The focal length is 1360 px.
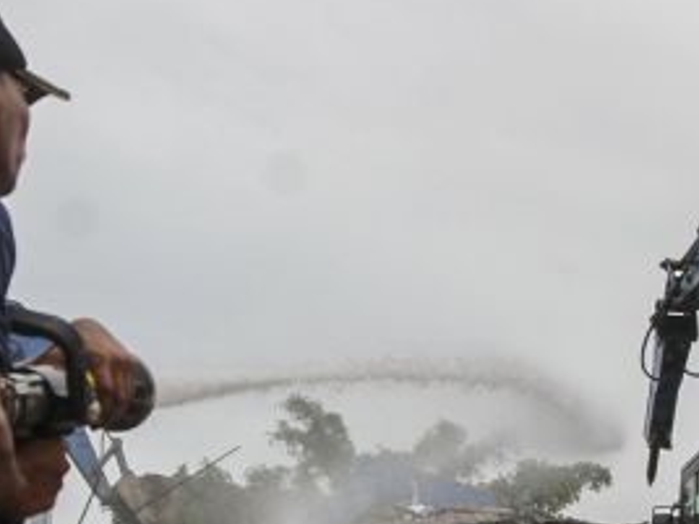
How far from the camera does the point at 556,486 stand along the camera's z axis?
32836mm

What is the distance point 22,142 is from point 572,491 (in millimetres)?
32102

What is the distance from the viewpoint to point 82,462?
17177mm

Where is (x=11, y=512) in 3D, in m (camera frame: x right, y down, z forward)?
(-0.48, 0.36, 1.92)

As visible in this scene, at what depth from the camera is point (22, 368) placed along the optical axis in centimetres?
193

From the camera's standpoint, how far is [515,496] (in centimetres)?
2773

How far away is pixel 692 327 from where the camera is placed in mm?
11308

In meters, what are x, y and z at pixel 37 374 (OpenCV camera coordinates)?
(-0.44, 0.16, 1.90)

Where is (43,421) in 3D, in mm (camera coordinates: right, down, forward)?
(-429, 223, 1897)

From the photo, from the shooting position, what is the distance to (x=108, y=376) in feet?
6.56

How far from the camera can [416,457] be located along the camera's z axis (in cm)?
2112

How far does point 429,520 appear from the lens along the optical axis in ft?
53.3

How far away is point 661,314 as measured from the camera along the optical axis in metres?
11.2
